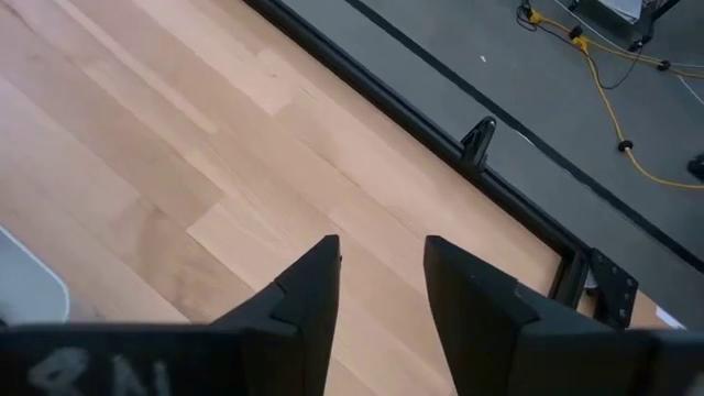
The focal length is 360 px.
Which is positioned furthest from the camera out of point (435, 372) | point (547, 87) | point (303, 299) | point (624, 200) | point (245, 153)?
point (547, 87)

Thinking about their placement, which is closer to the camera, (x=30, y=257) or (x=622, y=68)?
(x=30, y=257)

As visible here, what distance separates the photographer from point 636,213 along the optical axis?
1.967 metres

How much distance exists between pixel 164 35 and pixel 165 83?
65mm

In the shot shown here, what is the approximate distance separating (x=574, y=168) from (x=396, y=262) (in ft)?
6.595

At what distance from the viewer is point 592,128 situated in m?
2.175

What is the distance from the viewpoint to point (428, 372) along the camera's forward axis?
31.9 centimetres

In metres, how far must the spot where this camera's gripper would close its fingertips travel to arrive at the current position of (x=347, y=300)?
0.227

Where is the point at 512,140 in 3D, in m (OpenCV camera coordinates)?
(0.853, -0.314, 1.914)

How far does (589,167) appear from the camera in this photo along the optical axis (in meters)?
2.008

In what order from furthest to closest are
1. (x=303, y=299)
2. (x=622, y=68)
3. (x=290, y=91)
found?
(x=622, y=68) > (x=290, y=91) > (x=303, y=299)

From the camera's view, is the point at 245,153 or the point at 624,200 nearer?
the point at 245,153

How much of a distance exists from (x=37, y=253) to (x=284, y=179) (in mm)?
200

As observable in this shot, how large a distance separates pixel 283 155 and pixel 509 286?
31.4 cm

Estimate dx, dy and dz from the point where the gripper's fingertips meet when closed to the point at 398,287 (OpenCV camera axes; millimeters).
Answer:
(34, 67, 235)

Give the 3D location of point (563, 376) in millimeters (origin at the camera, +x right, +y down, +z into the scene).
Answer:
(29, 24, 48)

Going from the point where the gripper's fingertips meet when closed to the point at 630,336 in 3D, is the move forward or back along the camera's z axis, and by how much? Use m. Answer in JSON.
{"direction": "back", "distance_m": 0.070}

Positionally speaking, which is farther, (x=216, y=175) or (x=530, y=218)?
(x=530, y=218)

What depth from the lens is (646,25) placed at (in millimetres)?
2669

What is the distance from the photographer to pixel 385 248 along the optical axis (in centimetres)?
35.8

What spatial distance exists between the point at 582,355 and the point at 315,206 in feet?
1.034

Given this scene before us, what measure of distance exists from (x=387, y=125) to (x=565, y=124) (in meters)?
2.111

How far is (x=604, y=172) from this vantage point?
6.690 feet

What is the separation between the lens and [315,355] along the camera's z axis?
2.80 inches

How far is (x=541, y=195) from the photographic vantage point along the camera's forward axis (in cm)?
181.0

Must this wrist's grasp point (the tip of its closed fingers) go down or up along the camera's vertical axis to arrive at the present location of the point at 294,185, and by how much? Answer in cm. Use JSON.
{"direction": "up", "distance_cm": 3.2}

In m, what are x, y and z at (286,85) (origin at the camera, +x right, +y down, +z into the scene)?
(-0.075, -0.129, 0.407)
